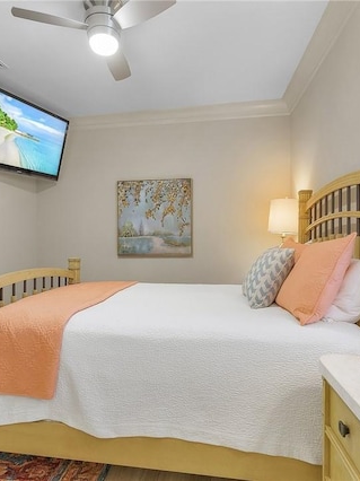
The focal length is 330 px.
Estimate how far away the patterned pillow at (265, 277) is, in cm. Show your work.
Edges: (282, 247), (250, 307)
Actual size ≈ 37.8 cm
Apparent size = sqrt((282 - 250)^2 + (307 - 247)^2) = 68 px
Depth = focal length * actual size / apparent size = 330 * 37.8 / 68 = 183.4 cm
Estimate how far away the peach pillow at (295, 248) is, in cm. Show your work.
Edges: (282, 238), (301, 254)
Actual size ≈ 15.3 cm
Apparent size = sqrt((301 - 282)^2 + (254 - 238)^2) = 25 px
Depth = focal length * actual size / apparent size = 330 * 15.3 / 25 = 202.0 cm
